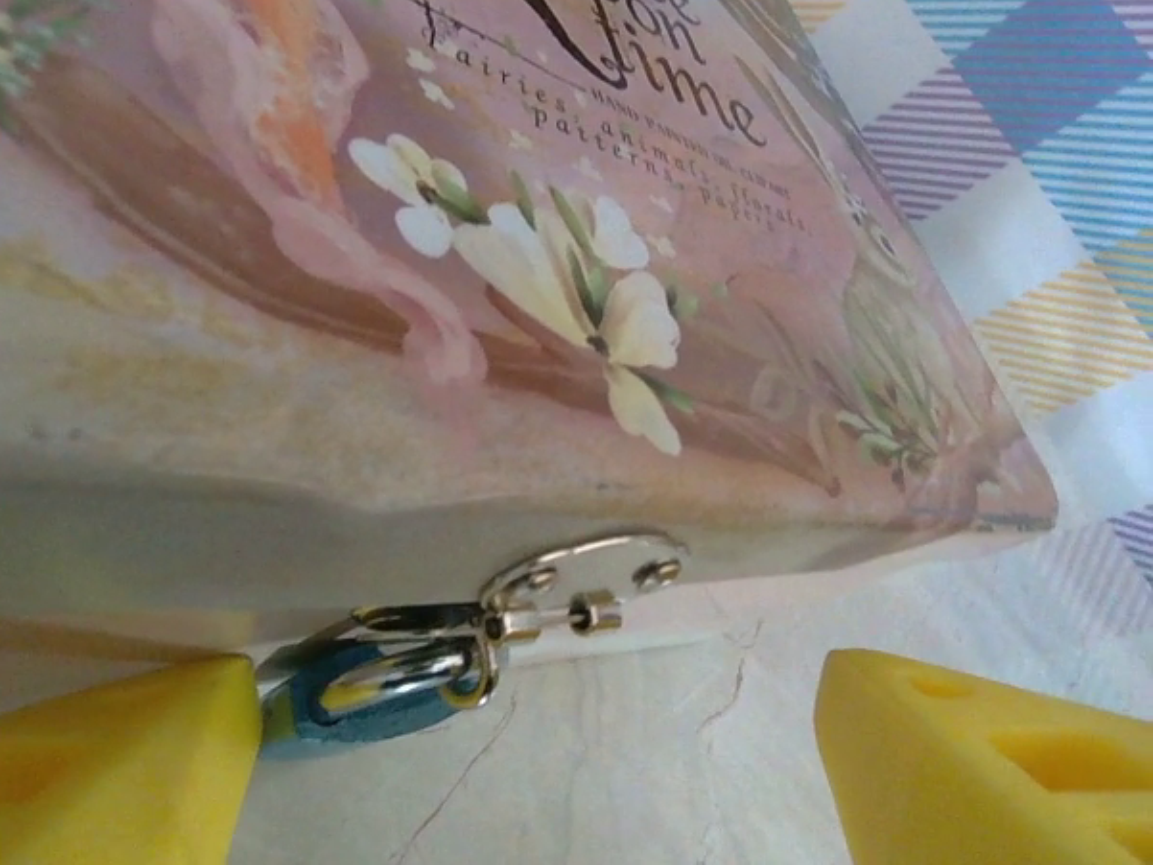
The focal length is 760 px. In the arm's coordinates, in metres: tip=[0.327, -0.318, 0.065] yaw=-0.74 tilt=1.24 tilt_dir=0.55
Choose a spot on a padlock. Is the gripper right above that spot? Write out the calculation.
Padlock: pixel (357, 689)
Going straight down, the gripper lands at: (356, 766)
Gap right in the picture ≈ -0.020 m
Gap up in the picture ≈ -0.002 m
Picture right, in the arm's axes = (cos(yaw), sin(yaw)) = (cos(-0.74), sin(-0.74)) = (0.738, -0.674)
Picture up, in the arm's axes = (-sin(yaw), cos(yaw)) = (0.674, 0.738)
Move = gap right · picture right + gap up · picture up = -0.020 · (0.738, -0.674) + (-0.002) · (0.674, 0.738) = (-0.016, 0.012) m
Goal = tip + move = (0.327, -0.318) + (-0.016, 0.012) = (0.311, -0.306) m
Distance to move = √((-0.016)² + 0.012²) = 0.02000 m
Lined up (within 0.02 m)? 0.02000 ≥ 0.02, so no
